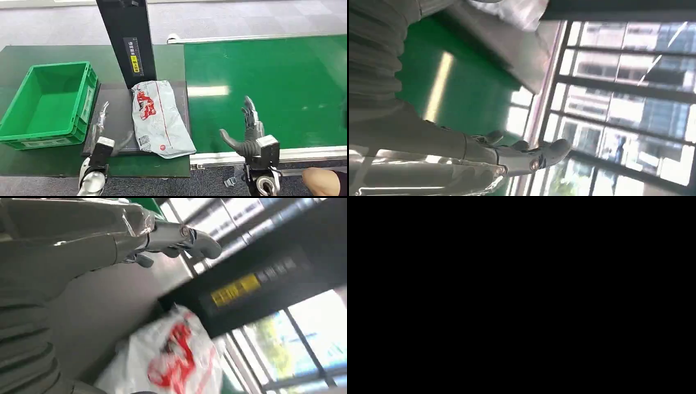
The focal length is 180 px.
**Question:** distance from camera to the surface at column 491, row 15? (in cm) Just the number.
**Answer:** 36.4

**Question:** If I'm looking through this camera, how far away is the surface at column 506, row 131? (in cm) Just the number.
**Answer:** 65.8

**Question:** How far does the camera sit from the surface at column 621, row 20? (in cm) Just the number.
**Answer:** 40.5

**Question:** Estimate, in the real 3D scene, the distance from the surface at column 491, row 15 to the surface at column 621, row 20. (in cm) Just the number.
**Answer:** 29.5

